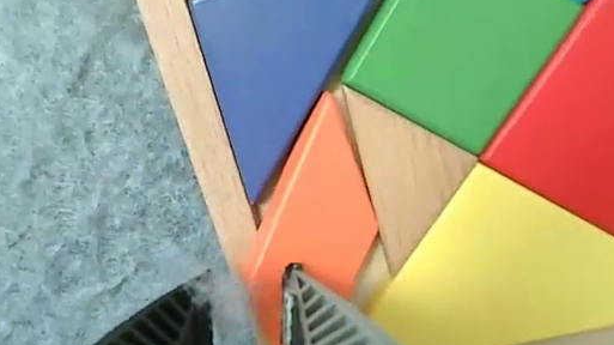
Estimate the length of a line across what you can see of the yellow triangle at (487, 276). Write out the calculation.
True size ≈ 4.4 cm
Edges: (429, 233), (567, 335)
Size in pixels = √((567 - 429)² + (335 - 233)²) = 172 px
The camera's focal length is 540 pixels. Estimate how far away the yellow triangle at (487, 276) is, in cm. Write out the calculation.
Distance = focal length × true size / size in pixels = 540 × 4.4 / 172 = 13.8 cm
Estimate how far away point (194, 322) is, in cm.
11.8
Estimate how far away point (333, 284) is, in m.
0.132
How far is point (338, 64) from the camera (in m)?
0.117
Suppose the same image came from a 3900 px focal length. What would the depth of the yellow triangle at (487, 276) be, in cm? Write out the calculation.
Distance = focal length × true size / size in pixels = 3900 × 4.4 / 172 = 99.8 cm
